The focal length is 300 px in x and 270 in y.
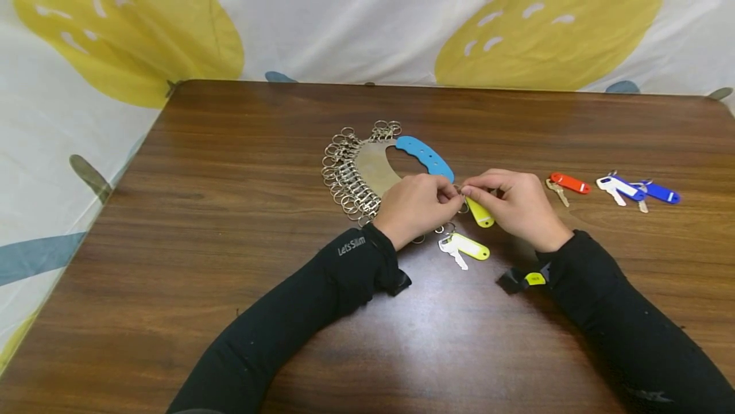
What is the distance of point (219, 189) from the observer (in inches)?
17.54

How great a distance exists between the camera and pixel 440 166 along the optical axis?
0.459 metres

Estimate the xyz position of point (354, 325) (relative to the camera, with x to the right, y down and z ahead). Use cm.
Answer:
(-2.1, 15.4, 35.0)

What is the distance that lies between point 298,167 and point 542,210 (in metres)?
0.340

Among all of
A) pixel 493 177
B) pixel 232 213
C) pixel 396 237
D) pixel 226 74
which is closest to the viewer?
pixel 396 237

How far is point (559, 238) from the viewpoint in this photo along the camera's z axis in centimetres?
31.1

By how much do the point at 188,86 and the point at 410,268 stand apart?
55.8 cm

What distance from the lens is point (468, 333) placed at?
1.122 ft

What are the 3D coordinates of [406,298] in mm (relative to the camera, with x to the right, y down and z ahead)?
(42, 123, 363)

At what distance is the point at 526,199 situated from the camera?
0.319 meters

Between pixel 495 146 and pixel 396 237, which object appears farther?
pixel 495 146

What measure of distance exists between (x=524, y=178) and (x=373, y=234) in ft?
0.588

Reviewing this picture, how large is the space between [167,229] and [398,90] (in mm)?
458

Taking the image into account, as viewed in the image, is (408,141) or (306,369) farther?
(408,141)

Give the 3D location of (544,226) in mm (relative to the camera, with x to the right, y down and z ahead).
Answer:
(183, 21, 314)

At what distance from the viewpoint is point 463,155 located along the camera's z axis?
1.549 feet

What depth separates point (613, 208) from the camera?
0.424 metres

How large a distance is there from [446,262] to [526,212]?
12.2cm

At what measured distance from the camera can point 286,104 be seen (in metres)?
0.541

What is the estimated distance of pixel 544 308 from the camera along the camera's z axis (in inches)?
14.11

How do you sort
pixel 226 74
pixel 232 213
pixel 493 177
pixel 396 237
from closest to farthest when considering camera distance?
pixel 396 237 < pixel 493 177 < pixel 232 213 < pixel 226 74

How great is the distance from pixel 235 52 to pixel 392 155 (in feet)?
1.081

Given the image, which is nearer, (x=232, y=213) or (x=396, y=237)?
(x=396, y=237)
